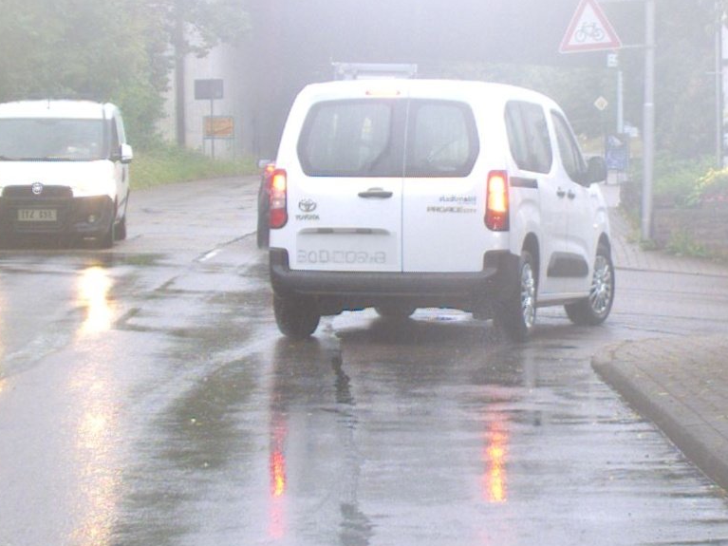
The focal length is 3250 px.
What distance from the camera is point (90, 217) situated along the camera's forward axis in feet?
127

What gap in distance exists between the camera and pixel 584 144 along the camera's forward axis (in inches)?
930

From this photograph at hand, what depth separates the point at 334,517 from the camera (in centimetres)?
2202

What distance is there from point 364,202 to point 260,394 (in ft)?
4.82

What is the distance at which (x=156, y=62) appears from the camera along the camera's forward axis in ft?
249

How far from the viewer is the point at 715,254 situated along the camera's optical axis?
3718cm

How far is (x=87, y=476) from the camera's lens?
45.3 feet

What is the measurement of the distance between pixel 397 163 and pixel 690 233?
16946 mm

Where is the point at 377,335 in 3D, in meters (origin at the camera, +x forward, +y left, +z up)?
(22.53, -0.09, -0.43)

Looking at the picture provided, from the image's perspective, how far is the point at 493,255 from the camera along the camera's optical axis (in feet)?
71.5

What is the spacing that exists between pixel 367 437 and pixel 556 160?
7.40ft

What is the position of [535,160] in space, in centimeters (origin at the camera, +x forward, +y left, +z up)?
(2188, -116, 75)

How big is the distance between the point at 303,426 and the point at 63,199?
16.8 metres

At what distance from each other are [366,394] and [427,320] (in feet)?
2.12

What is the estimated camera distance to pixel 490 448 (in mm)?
21808

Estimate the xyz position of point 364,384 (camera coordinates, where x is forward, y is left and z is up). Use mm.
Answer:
(22009, -8, -746)

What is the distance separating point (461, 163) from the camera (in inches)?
860
